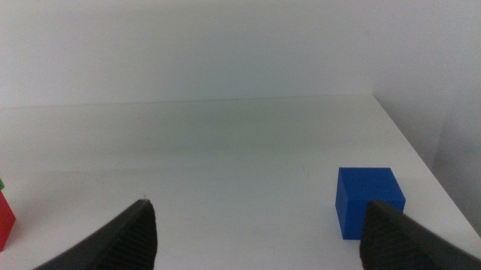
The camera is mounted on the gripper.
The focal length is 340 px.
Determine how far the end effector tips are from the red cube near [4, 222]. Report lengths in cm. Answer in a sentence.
The separation between the fingertips and the red cube near [4, 222] measures 35.2 cm.
